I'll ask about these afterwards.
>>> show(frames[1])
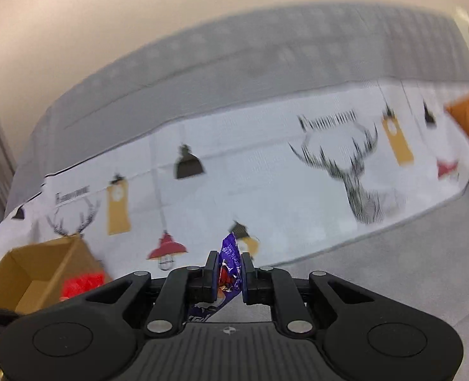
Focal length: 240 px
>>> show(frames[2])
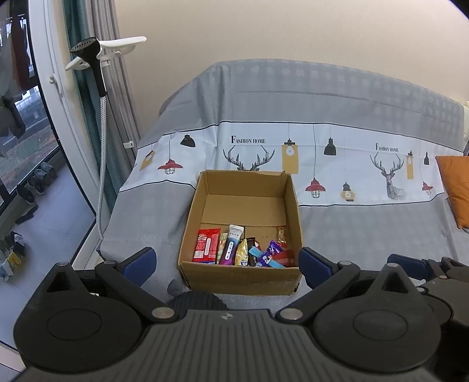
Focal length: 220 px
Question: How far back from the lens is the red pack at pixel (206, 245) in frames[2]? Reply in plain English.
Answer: Around 587 mm.

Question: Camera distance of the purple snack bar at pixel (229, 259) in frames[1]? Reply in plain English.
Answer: I'd say 136 mm.

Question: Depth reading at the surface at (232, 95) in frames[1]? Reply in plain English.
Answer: It's 467 mm away.

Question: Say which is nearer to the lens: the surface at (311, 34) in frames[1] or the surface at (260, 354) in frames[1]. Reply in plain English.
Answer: The surface at (260, 354) in frames[1] is closer to the camera.

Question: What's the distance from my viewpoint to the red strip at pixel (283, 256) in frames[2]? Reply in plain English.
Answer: Roughly 555 mm.

